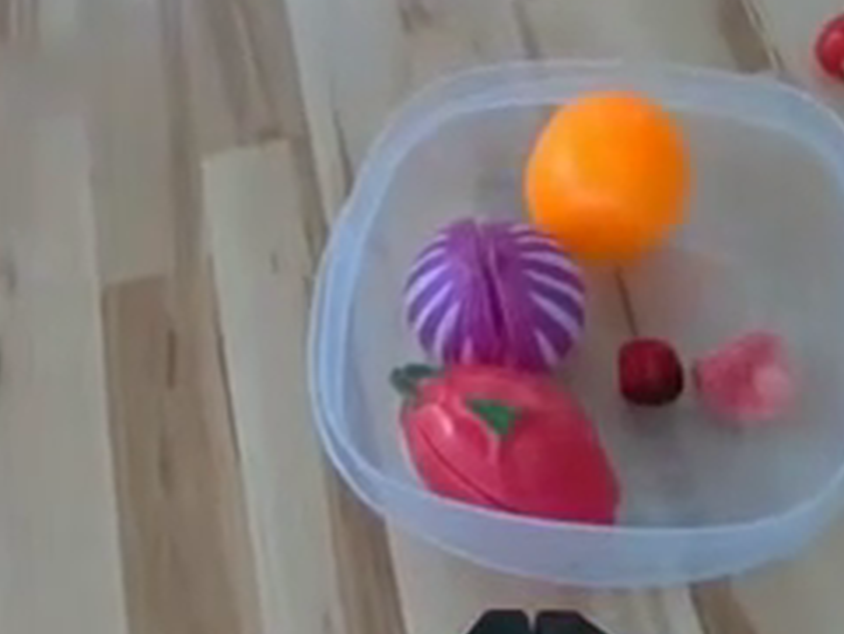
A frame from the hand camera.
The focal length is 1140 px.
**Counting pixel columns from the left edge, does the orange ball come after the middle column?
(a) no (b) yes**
(b)

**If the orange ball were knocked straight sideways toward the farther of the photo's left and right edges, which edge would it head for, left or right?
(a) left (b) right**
(a)

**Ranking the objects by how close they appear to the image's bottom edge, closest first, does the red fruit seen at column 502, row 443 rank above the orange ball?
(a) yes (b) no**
(a)

